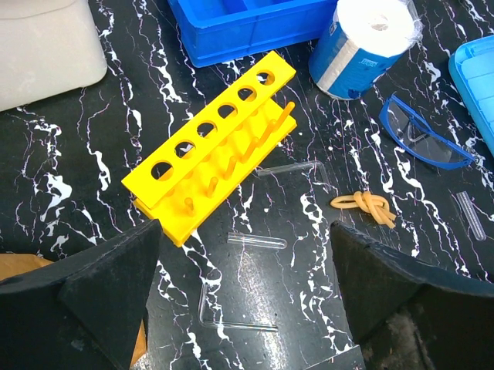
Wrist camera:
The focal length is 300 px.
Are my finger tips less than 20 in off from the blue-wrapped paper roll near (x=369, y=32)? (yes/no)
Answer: yes
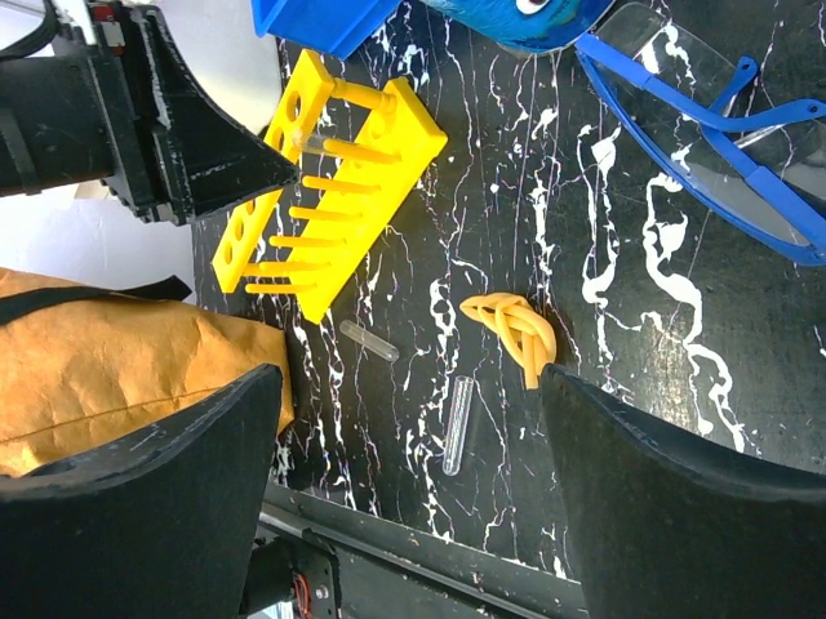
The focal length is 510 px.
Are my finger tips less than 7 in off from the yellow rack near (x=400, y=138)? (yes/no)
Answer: no
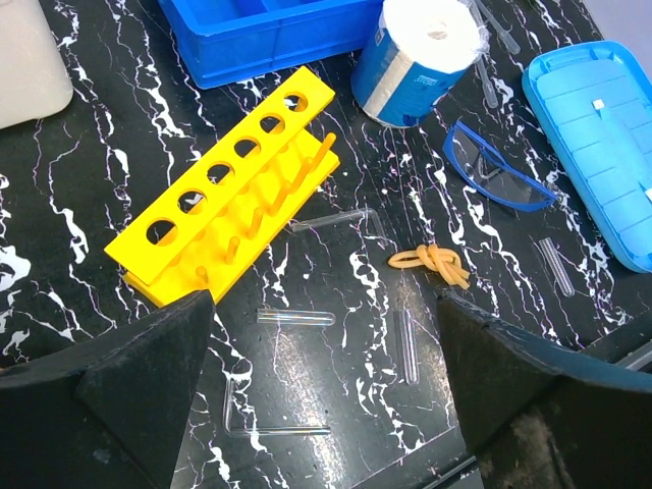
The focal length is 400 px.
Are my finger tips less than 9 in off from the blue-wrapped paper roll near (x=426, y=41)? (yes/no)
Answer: no
